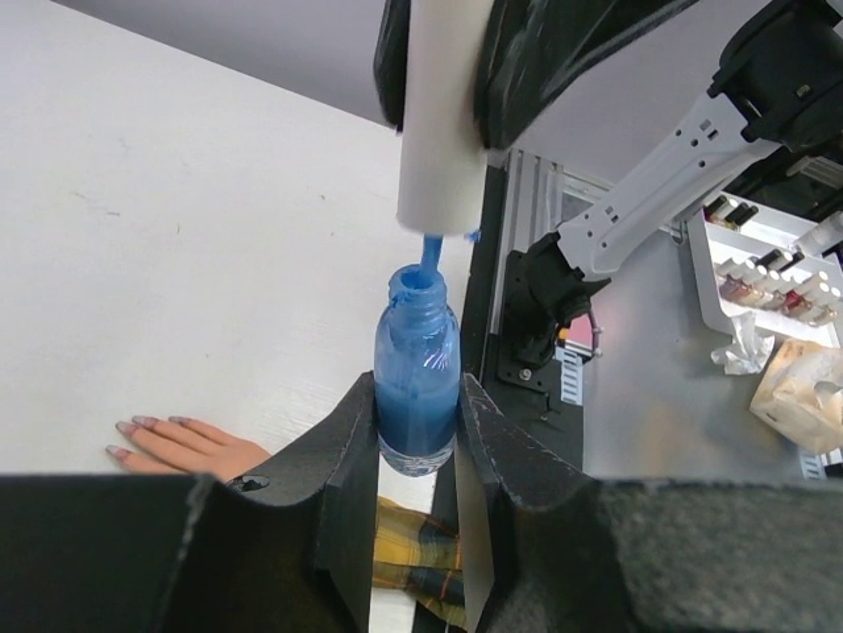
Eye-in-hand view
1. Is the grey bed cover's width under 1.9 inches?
The camera can't see the grey bed cover from here.
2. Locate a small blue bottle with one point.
<416, 381>
